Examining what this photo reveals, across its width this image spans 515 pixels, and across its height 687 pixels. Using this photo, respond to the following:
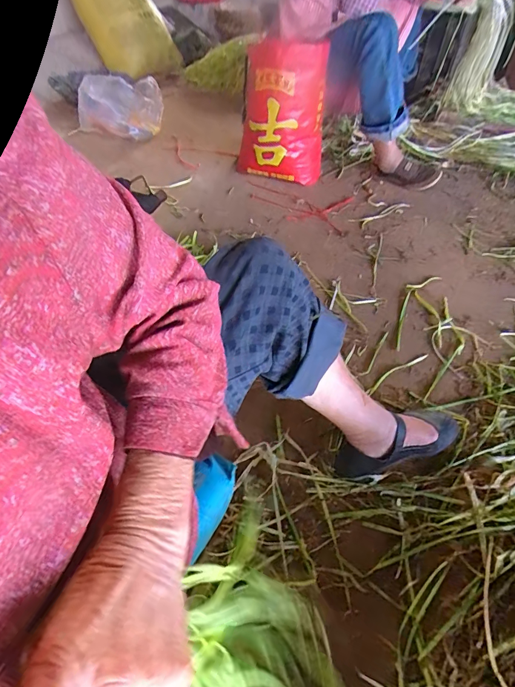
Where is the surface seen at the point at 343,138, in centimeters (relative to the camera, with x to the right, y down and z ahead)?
(34.7, -82.5, 154.7)

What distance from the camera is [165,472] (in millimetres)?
244

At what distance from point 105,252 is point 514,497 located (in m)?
0.69

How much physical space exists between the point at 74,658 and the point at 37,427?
104mm

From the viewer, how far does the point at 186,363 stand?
0.28 m

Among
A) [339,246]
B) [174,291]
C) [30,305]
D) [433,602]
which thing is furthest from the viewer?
[339,246]

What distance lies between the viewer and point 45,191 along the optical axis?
0.18 metres

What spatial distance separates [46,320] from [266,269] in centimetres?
26.8

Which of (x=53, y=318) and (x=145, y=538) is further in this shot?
(x=145, y=538)

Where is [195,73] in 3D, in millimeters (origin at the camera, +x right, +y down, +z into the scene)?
(-352, -1530, 2179)

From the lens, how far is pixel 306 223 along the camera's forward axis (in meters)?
1.20

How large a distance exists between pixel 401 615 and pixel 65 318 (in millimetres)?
571

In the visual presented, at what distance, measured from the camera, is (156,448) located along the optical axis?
24.5 cm

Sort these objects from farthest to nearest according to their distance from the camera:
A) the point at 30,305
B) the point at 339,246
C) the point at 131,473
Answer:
the point at 339,246
the point at 131,473
the point at 30,305

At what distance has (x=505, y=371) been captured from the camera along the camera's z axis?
0.80 meters

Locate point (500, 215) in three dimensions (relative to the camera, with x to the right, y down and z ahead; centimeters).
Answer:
(76.9, -40.5, 121.5)

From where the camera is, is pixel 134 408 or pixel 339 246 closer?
pixel 134 408

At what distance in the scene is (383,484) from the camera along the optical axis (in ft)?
2.06

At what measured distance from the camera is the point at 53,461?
205mm

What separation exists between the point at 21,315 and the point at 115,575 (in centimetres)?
13.8

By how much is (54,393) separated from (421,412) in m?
0.65

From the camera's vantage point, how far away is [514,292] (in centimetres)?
96.8

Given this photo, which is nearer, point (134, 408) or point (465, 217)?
point (134, 408)
